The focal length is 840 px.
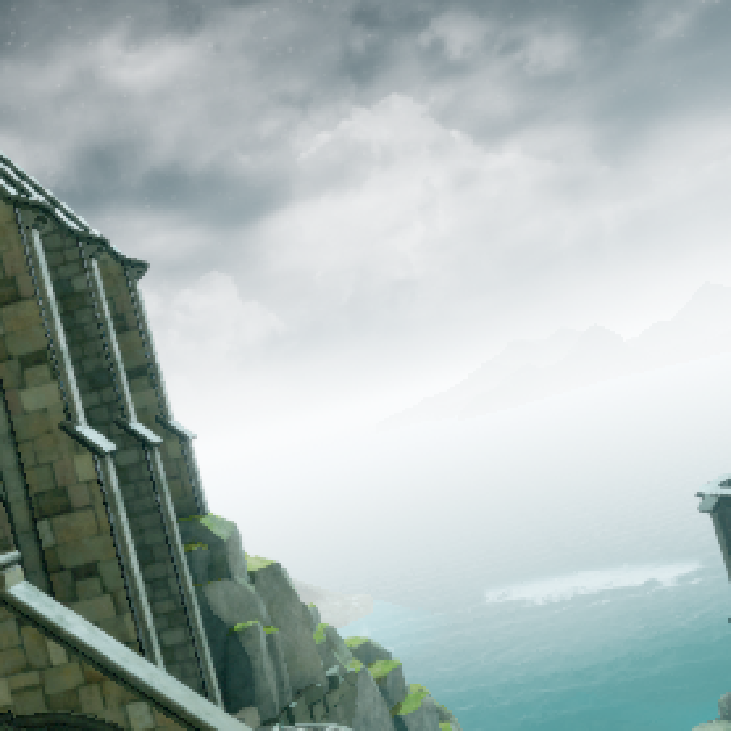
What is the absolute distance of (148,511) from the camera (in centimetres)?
2380

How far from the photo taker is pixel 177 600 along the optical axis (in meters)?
23.7

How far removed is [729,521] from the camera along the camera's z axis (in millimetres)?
35545

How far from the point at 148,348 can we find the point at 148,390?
1.47m

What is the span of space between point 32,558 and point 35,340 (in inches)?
211

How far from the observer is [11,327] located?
19875 millimetres

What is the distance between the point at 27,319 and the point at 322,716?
17.1 m

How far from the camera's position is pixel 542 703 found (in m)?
68.5

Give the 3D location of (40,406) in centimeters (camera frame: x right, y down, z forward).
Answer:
(-806, 104, 1978)

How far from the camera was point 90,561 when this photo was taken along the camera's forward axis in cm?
1955

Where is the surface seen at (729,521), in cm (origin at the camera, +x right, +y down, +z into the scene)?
(1415, 636, 3554)

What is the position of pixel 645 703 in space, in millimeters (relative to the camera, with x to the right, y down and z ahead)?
(20119, 25164, 64530)

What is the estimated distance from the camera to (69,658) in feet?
50.1

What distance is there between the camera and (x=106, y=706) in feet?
49.9

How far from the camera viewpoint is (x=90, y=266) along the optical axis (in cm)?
2429

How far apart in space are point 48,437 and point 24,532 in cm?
239

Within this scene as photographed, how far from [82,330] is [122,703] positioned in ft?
40.0
